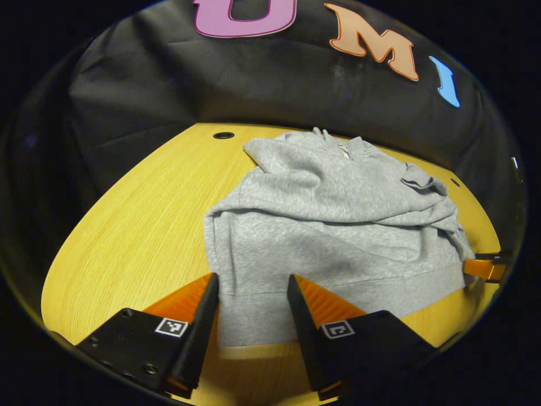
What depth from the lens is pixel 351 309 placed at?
0.270 ft

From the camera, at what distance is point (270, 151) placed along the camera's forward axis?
281mm

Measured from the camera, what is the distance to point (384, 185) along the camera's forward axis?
0.778ft

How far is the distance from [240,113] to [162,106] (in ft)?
0.809

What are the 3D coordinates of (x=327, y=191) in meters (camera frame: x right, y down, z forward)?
(0.069, -0.016, 0.210)

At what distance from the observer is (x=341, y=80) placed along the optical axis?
0.361m

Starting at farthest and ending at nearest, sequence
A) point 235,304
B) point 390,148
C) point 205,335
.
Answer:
point 390,148 > point 235,304 > point 205,335

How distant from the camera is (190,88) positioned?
1.250ft

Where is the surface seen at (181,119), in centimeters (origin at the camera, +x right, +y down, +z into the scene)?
(-27.0, -29.9, 45.6)

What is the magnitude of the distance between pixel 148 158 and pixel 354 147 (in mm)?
469

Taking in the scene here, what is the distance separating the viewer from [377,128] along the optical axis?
459 millimetres

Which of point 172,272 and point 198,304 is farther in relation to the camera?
point 172,272

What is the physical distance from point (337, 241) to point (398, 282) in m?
0.086

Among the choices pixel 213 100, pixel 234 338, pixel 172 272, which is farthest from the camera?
pixel 213 100

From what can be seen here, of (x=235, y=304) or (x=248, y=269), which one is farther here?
(x=248, y=269)

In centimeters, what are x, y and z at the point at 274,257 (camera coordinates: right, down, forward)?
(0.5, 5.8, 16.2)

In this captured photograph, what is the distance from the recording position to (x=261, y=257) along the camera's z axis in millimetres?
161

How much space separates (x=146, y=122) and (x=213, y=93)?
23.3cm

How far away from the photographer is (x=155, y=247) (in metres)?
0.160

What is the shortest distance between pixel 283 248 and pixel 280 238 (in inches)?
0.53

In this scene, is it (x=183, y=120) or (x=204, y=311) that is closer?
(x=204, y=311)

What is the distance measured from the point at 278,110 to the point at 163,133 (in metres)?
0.365

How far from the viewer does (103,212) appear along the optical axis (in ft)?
0.594
